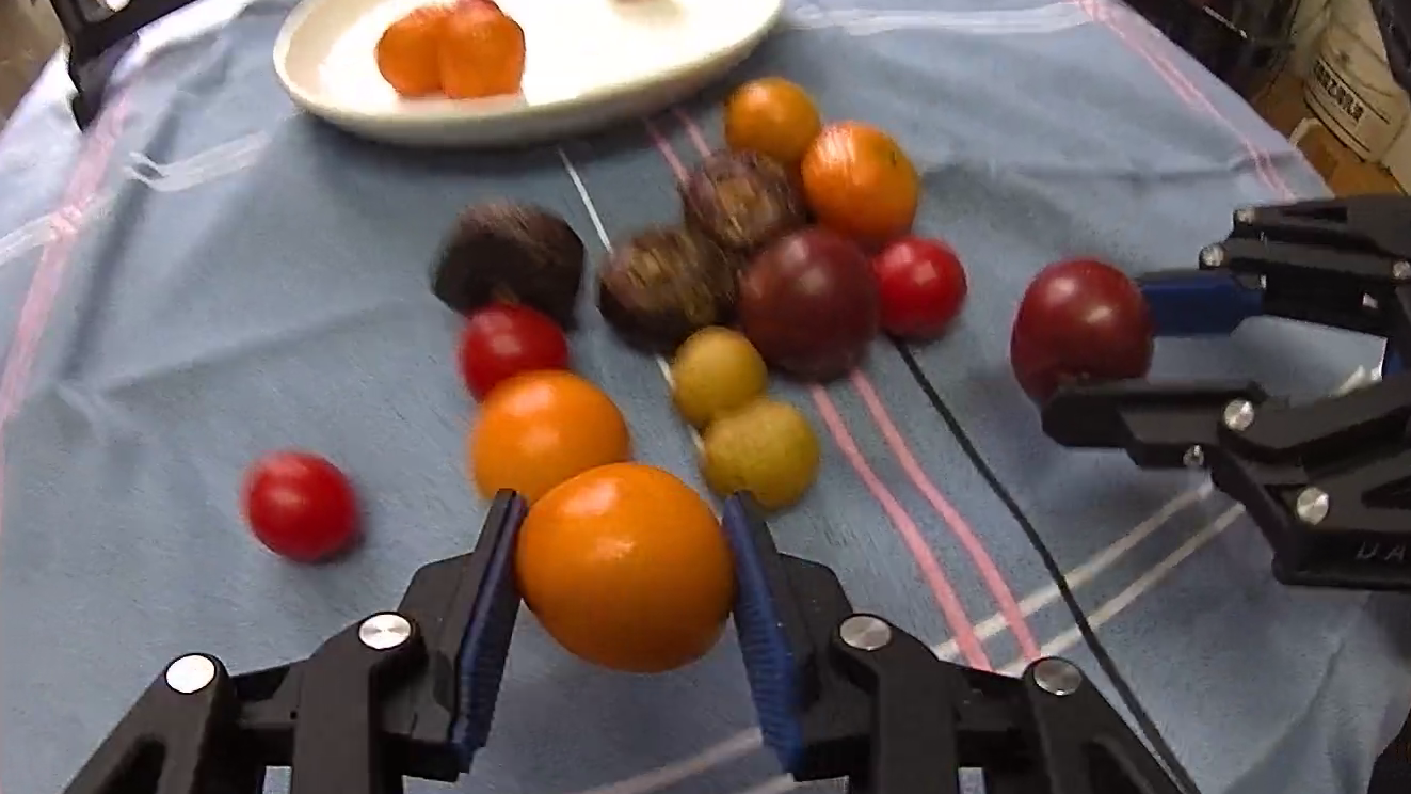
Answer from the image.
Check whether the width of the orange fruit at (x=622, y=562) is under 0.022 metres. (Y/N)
N
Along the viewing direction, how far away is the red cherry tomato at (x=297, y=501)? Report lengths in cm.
around 14.7 centimetres
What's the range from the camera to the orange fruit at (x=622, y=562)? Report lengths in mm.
around 94 millimetres
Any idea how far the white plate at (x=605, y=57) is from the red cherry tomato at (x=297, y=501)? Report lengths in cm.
around 23.5 centimetres
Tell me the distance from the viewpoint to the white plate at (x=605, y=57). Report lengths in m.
around 0.287 metres
